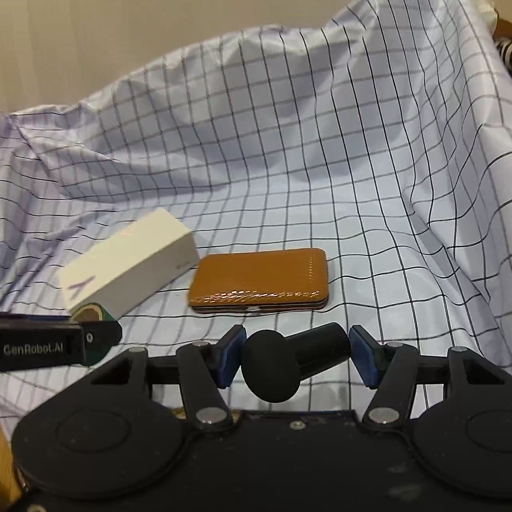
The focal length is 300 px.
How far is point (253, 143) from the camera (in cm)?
45.7
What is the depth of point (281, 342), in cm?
13.0
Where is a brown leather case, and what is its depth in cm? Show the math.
Pixel: (268, 279)
Edge pixels: (191, 285), (327, 277)
Size in the image = √((327 - 191)² + (285 - 277)²) = 136 px
Actual size ≈ 15.0 cm
Depth = focal length × actual size / size in the image = 300 × 15.0 / 136 = 33.1 cm
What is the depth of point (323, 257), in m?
0.324
